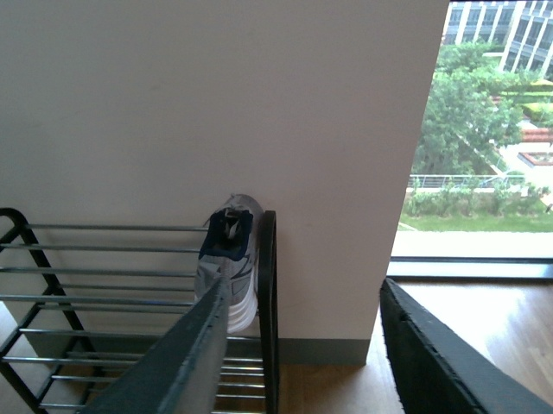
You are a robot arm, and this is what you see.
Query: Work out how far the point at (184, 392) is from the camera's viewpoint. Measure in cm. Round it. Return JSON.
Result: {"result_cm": 7}
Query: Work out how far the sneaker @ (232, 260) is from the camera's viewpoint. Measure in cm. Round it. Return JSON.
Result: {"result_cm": 40}
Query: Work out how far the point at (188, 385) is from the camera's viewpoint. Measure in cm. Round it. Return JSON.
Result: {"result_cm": 7}
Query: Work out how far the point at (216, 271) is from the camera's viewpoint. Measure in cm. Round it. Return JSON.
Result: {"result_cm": 38}
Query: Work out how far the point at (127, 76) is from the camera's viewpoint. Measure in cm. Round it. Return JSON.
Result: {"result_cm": 51}
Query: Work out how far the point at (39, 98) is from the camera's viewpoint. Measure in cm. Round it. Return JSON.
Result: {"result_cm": 53}
